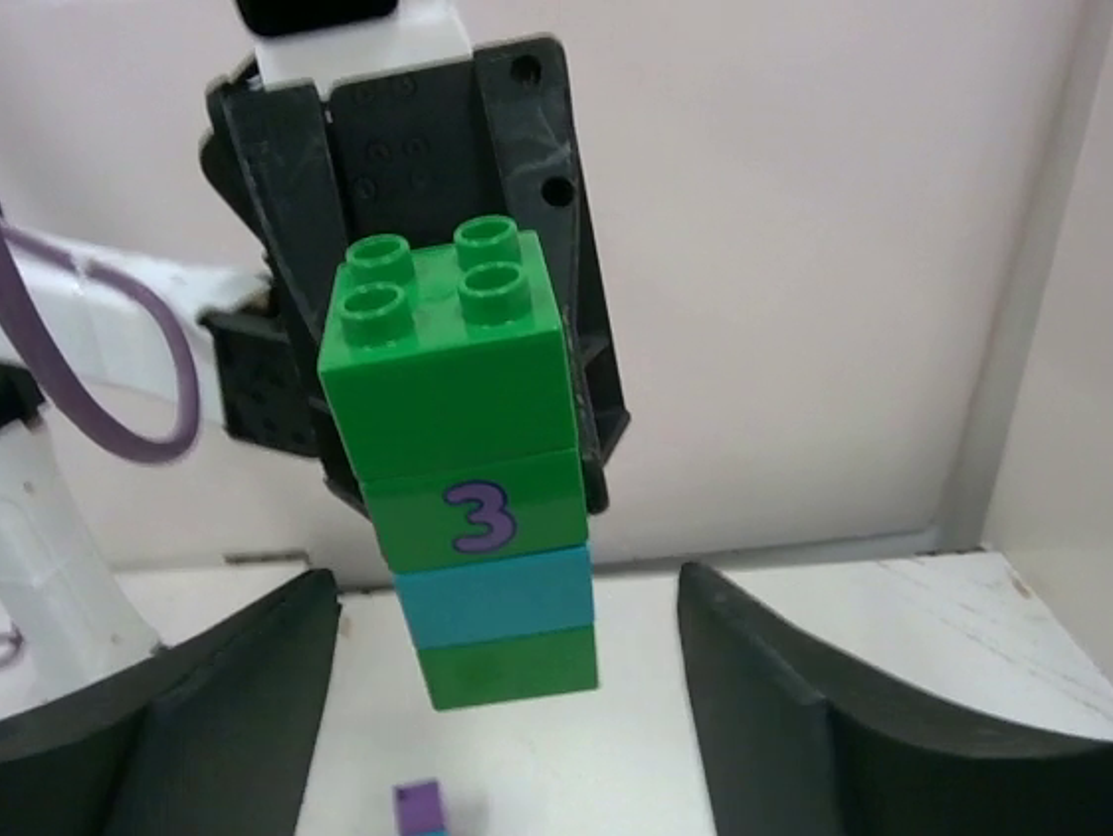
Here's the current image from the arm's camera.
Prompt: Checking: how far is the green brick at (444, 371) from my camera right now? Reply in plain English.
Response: Approximately 100 millimeters.

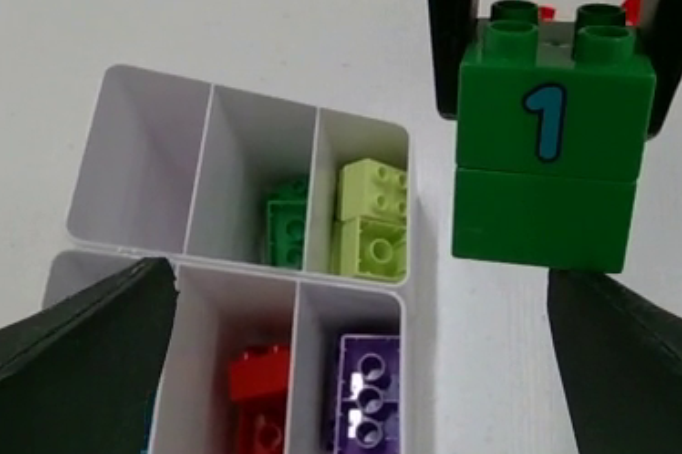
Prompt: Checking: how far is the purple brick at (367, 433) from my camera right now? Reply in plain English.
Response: Approximately 346 millimeters.

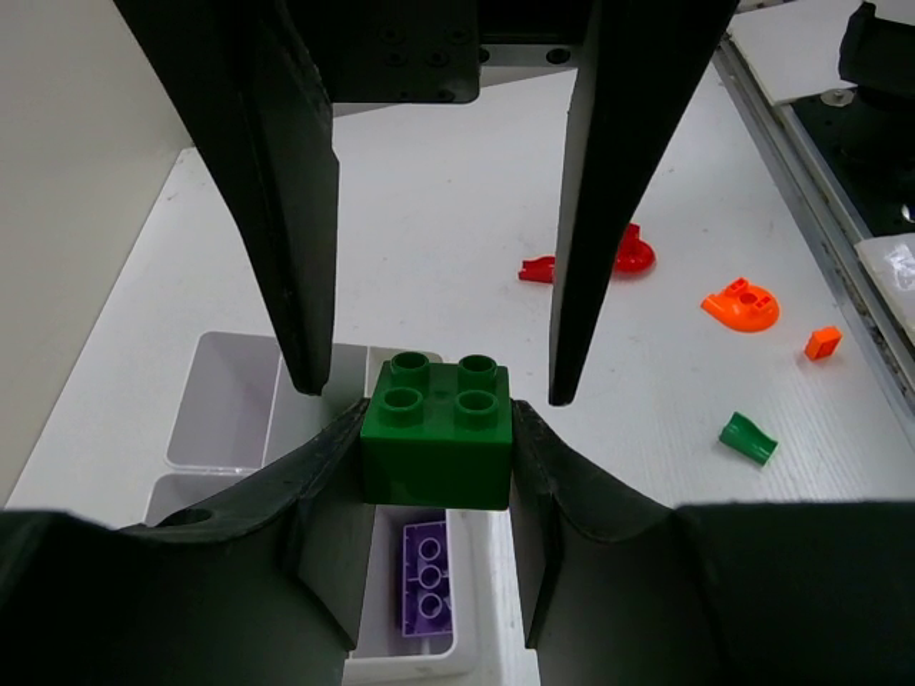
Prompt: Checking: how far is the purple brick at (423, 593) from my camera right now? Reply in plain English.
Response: Approximately 321 millimeters.

